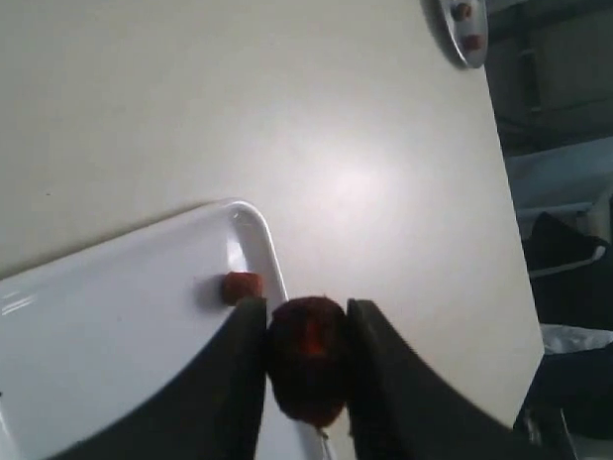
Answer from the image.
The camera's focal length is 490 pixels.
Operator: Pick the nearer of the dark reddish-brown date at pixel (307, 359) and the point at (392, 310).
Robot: Pretty sure it's the dark reddish-brown date at pixel (307, 359).
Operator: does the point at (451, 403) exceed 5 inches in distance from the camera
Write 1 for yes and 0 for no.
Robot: 0
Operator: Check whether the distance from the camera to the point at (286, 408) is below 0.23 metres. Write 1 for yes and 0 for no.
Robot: 1
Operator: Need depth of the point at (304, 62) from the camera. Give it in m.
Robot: 0.406 metres, roughly.
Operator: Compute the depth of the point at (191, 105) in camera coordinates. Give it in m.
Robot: It's roughly 0.308 metres from the lens.
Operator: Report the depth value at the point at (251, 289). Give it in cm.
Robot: That's 30.2 centimetres.
